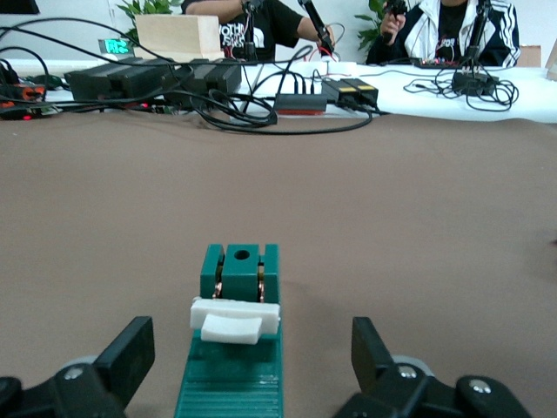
Q1. How far does the switch @ <232, 374> lie from the point of view of this shot? I need it in cm.
A1. Roughly 14.4 centimetres

Q2. Which is farther away in this picture, the spot at pixel <169, 390> or the spot at pixel <419, 251>?
A2. The spot at pixel <419, 251>

Q3. Give the depth of the spot at pixel <212, 171> relative to the camera. I need it in cm.
A3. Roughly 39.0 centimetres

Q4. What's the 3D distance the switch @ <232, 374> to the spot at pixel <525, 376>? I need it in cm.
A4. Roughly 15.4 centimetres

Q5. Which one is more distant from the lens: the spot at pixel <525, 376> or the spot at pixel <228, 97>?
A5. The spot at pixel <228, 97>

Q6. Say the depth of the spot at pixel <309, 294>. I need it in cm.
A6. Roughly 22.7 centimetres

